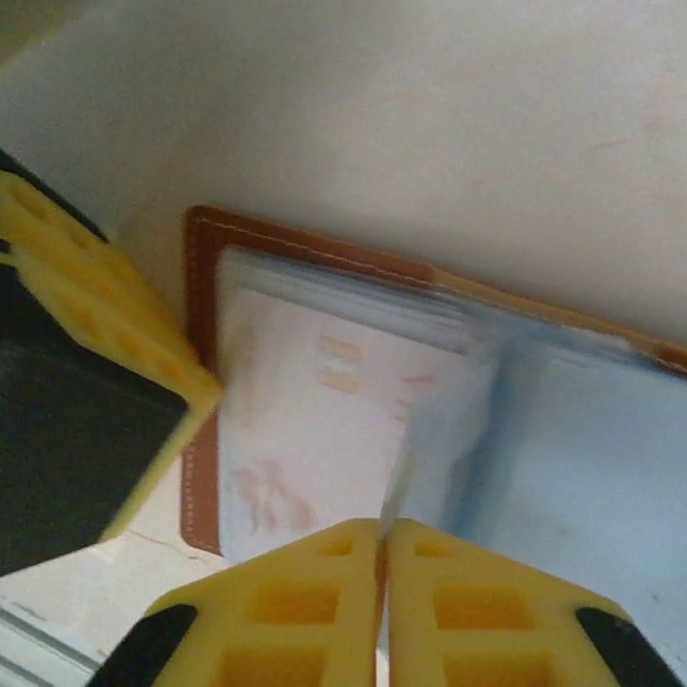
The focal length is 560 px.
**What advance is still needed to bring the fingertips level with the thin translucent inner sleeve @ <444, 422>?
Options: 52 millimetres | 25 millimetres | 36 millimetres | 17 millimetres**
36 millimetres

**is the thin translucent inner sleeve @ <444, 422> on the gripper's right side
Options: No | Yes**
Yes

